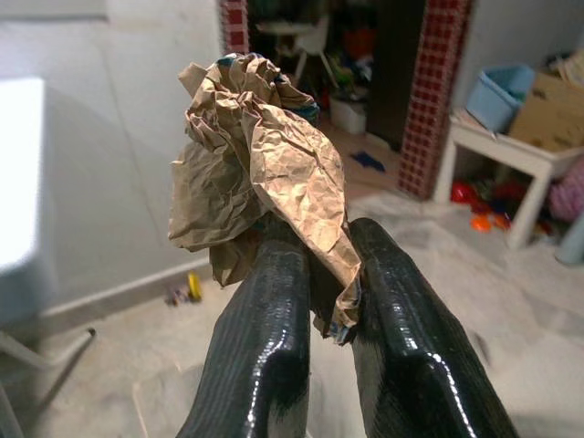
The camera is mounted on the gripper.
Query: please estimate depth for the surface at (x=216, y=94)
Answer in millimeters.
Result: Around 109mm
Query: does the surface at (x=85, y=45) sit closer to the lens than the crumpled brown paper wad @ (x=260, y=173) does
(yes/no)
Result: No
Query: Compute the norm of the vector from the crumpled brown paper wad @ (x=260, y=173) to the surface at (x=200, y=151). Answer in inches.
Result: Around 1.4in
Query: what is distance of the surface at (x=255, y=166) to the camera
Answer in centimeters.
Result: Around 9.1cm
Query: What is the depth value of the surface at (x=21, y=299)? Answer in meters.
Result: Around 0.274m
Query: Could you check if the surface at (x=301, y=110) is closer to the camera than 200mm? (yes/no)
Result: Yes
